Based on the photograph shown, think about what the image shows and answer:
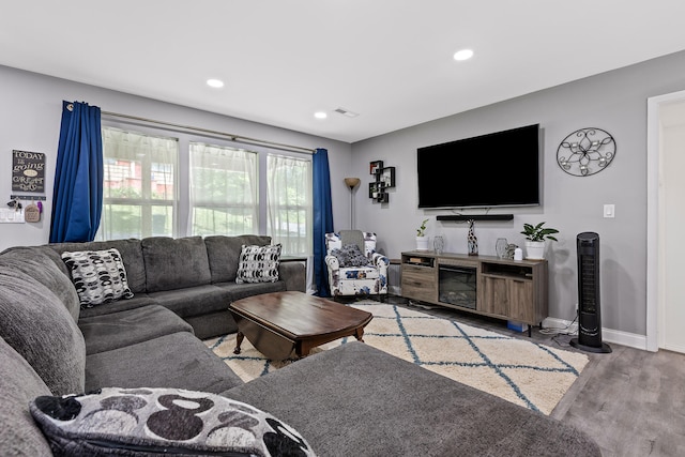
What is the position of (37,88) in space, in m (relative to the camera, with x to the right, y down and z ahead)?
(-2.70, -1.24, 2.85)

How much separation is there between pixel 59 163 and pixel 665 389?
4.96 meters

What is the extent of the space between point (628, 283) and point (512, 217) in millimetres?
1123

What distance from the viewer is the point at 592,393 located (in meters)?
2.00

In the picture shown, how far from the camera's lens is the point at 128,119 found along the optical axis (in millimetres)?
3256

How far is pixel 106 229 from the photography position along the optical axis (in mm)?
3207

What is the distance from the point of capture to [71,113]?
2924 millimetres

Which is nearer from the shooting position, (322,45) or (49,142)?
(322,45)

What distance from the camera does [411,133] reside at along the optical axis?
453cm

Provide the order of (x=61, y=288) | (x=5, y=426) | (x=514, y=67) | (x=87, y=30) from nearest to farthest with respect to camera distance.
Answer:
(x=5, y=426)
(x=61, y=288)
(x=87, y=30)
(x=514, y=67)

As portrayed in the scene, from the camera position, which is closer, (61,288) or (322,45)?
(61,288)

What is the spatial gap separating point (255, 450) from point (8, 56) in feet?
12.1

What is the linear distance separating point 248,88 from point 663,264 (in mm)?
4039

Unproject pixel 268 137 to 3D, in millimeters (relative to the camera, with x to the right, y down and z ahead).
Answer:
(-1004, -1228, 4336)

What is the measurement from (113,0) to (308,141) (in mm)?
2993

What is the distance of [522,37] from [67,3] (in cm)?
297

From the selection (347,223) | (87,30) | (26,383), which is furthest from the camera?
(347,223)

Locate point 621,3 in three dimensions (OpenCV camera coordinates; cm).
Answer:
(169, -136, 195)

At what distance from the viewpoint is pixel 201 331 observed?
2.82 meters

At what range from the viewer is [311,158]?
15.8ft

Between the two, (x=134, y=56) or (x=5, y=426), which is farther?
(x=134, y=56)

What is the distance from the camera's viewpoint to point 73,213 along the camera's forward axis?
290 centimetres

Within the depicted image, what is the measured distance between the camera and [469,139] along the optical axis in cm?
382
